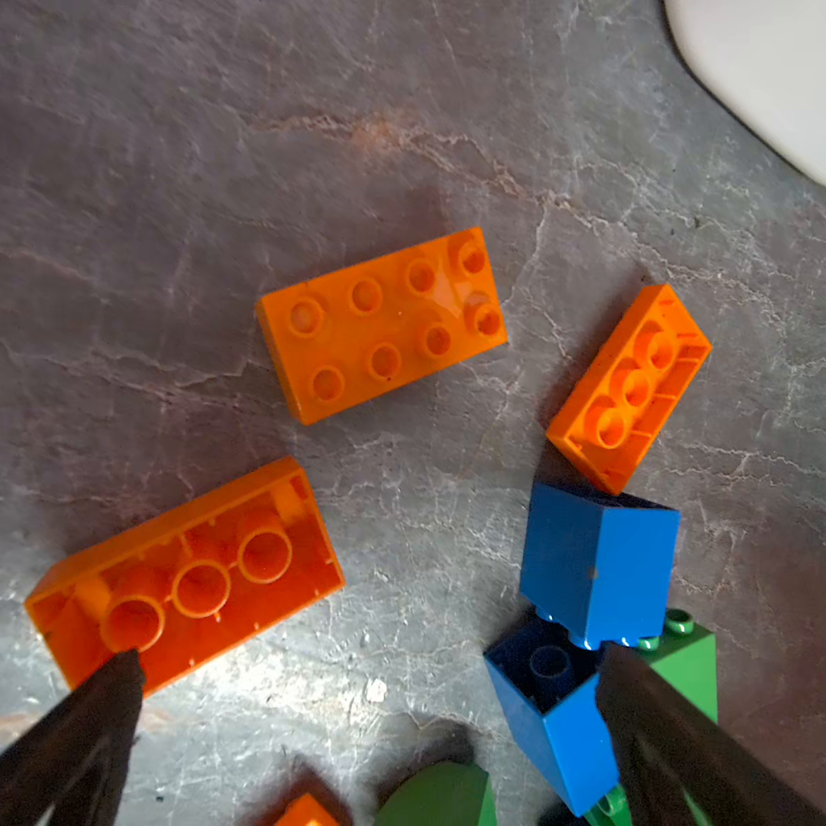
The vertical direction in the picture that takes the orange brick at pixel (372, 325) to the blue lego at pixel (597, 557) is down.
The gripper backs away from the blue lego at pixel (597, 557) by moving to the left.
Carrying the orange brick at pixel (372, 325) to the blue lego at pixel (597, 557) means a horizontal move to the right in the frame.
